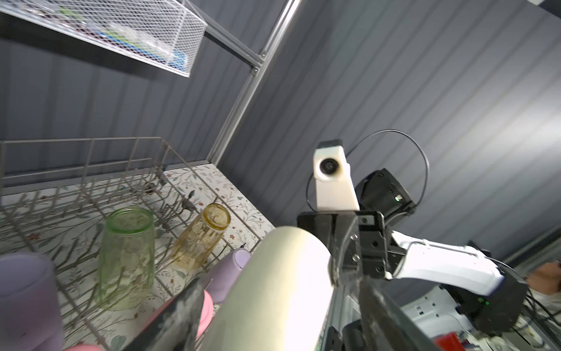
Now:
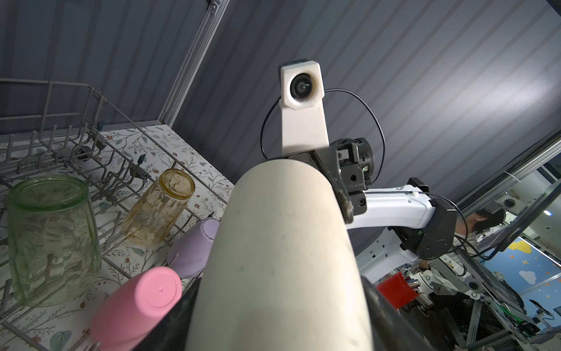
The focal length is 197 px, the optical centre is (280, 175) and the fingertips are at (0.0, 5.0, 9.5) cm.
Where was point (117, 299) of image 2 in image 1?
[162, 313]
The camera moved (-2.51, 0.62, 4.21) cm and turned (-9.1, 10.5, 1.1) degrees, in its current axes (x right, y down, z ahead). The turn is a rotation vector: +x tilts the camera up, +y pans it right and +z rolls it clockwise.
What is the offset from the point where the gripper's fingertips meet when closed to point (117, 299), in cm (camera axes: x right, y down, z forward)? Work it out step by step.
Match in image 1: (162, 313)
Lens distortion: small, but non-square pixels can throw off triangulation
Depth ≈ 24.2 cm
Right of the camera ≈ -20.1 cm
Down from the camera ≈ 14.4 cm
Offset = (right, down, depth) - fingertips = (-20.1, 14.4, 24.2) - (0.0, 5.0, 9.5) = (-20.1, 9.4, 14.7) cm
Between the fingers? no
